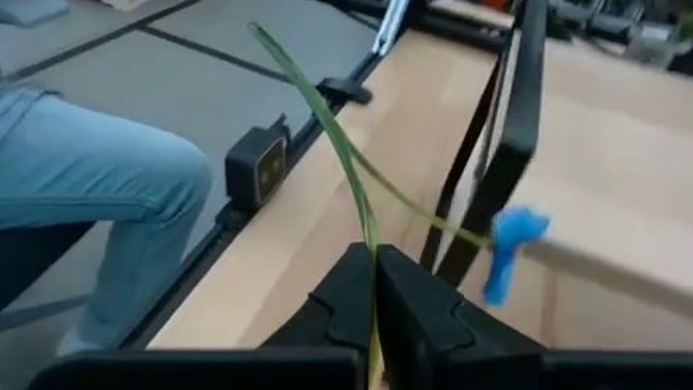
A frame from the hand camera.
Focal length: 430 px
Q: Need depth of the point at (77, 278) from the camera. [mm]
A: 1002 mm
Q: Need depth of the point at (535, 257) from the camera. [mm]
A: 163 mm
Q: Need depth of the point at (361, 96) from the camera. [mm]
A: 481 mm
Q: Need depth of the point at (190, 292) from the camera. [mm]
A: 280 mm
